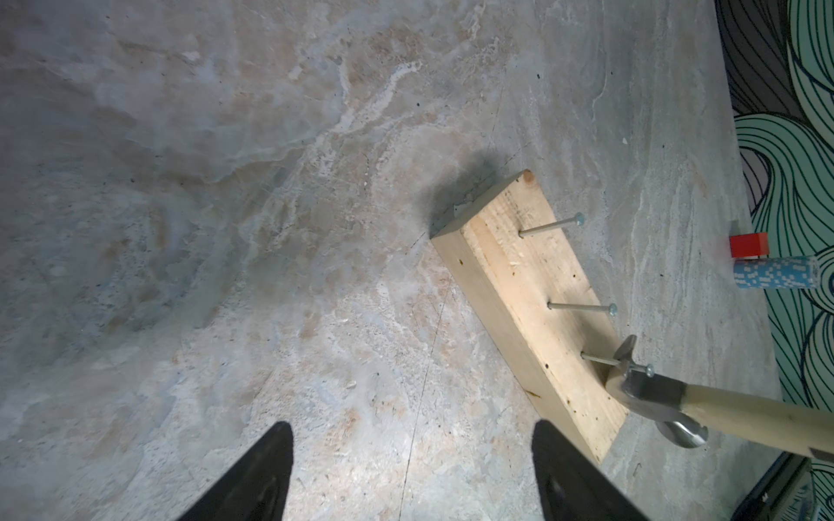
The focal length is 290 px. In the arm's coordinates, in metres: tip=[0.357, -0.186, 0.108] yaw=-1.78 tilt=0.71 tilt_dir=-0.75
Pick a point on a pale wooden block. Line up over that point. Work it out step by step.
Pale wooden block: at (533, 307)
Where the gripper would land: (347, 369)
Gap right in the picture ≈ 0.120 m
Gap up in the picture ≈ 0.037 m
Picture right, in the arm's axes = (cos(yaw), sin(yaw)) = (cos(-1.78), sin(-1.78)) = (-0.208, -0.978)
Picture up, in the arm's axes = (-sin(yaw), cos(yaw)) = (0.978, -0.208)
Move = gap right * picture right + gap up * picture up = 0.120 * (-0.208, -0.978) + 0.037 * (0.978, -0.208) = (0.011, -0.125) m
Target = tip + move = (0.357, -0.186) + (0.011, -0.125) = (0.368, -0.311) m
Distance to move = sqrt(0.011^2 + (-0.125)^2) = 0.125 m
Lined up before moving (within 0.02 m)? 0.125 >= 0.02, so no
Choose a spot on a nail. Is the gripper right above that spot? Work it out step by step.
Nail: at (604, 359)
Where the gripper would land: (347, 369)
Gap right in the picture ≈ 0.177 m
Gap up in the picture ≈ 0.002 m
Picture right, in the arm's axes = (cos(yaw), sin(yaw)) = (cos(-1.78), sin(-1.78)) = (-0.208, -0.978)
Picture up, in the arm's axes = (-sin(yaw), cos(yaw)) = (0.978, -0.208)
Move = gap right * picture right + gap up * picture up = 0.177 * (-0.208, -0.978) + 0.002 * (0.978, -0.208) = (-0.035, -0.174) m
Target = tip + move = (0.357, -0.186) + (-0.035, -0.174) = (0.322, -0.360) m
Distance to move = sqrt((-0.035)^2 + (-0.174)^2) = 0.177 m
Lined up (within 0.02 m)? 0.177 >= 0.02, so no
